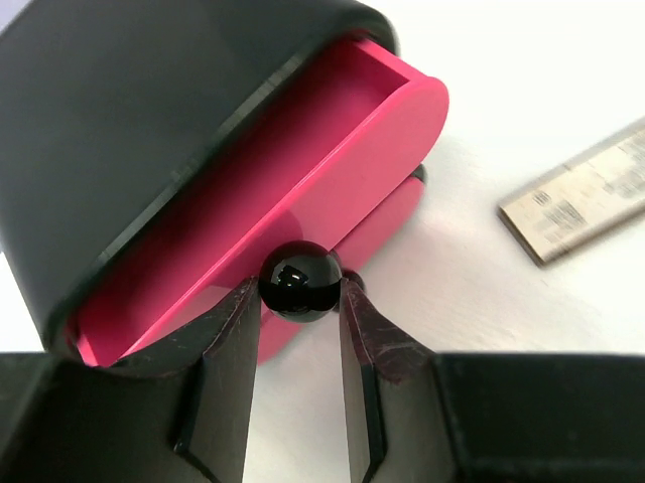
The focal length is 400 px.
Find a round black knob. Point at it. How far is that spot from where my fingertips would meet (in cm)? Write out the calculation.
Where the fingertips would meet: pixel (300, 289), depth ≈ 14.9 cm
Round black knob: pixel (300, 276), depth ≈ 14.0 cm
Ahead = object depth - fingertip depth = 14.0 - 14.9 = -0.9 cm
Right of the fingertips ≈ 0.0 cm
Down from the fingertips ≈ -0.6 cm
Straight-line distance = sqrt(ahead^2 + right^2 + down^2) = sqrt((-0.9)^2 + 0.0^2 + (-0.6)^2) = 1.1 cm
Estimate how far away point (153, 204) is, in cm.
14.3
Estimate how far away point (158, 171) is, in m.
0.149
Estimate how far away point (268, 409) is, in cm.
29.1
